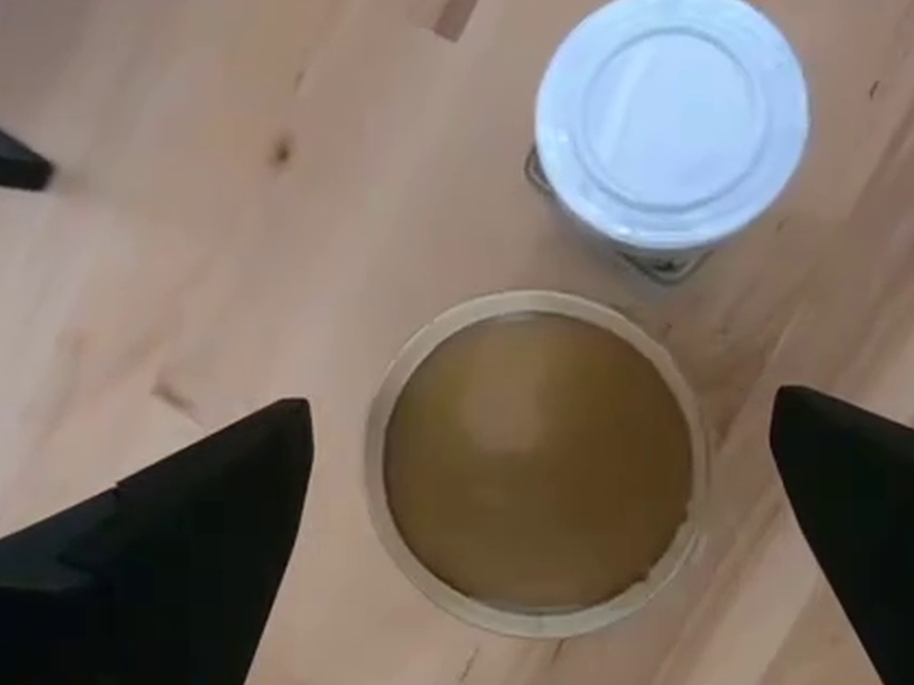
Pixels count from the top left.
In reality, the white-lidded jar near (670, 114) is 2 inches wide.
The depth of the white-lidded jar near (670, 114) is 5 inches.
